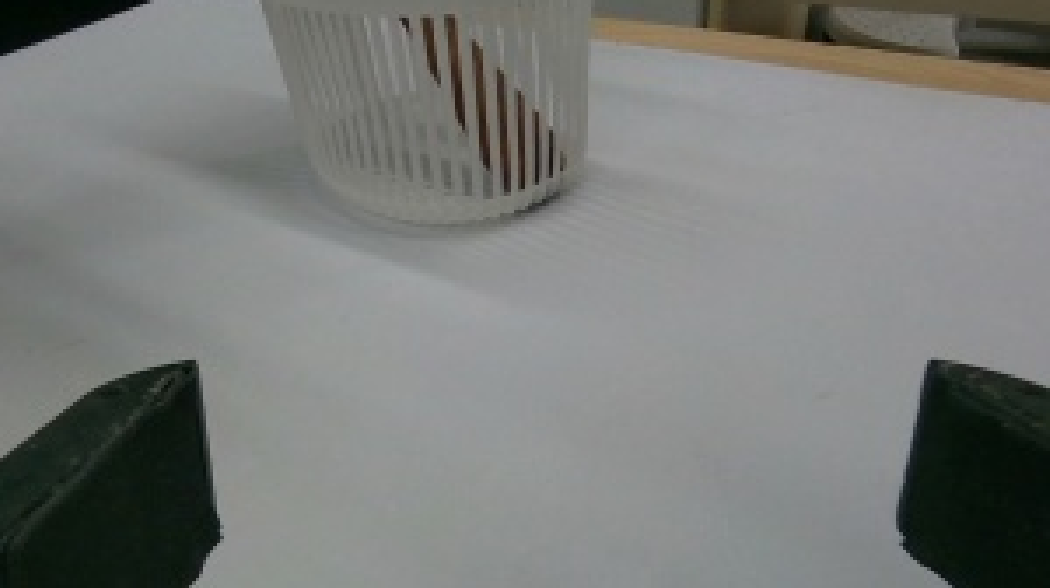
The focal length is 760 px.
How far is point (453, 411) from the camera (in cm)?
22.6
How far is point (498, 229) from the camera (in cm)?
30.1
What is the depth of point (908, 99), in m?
0.357
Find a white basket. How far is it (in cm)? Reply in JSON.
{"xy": [435, 54], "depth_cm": 25.0}
